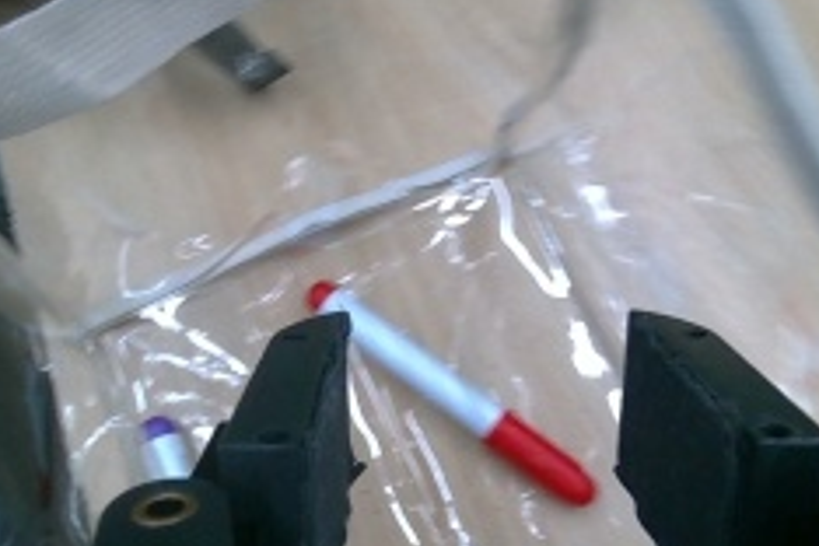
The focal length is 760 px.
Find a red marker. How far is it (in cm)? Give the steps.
Position in the image: (383, 344)
Endpoints: (314, 289), (591, 497)
Apparent size = √((591 - 314)² + (497 - 289)²) = 346 px
Physical size ≈ 13.7 cm
Distance = focal length · physical size / apparent size = 760 · 13.7 / 346 = 30.1 cm
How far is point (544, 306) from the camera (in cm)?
32.1
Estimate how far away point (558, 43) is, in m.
0.36
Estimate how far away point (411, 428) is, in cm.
30.0
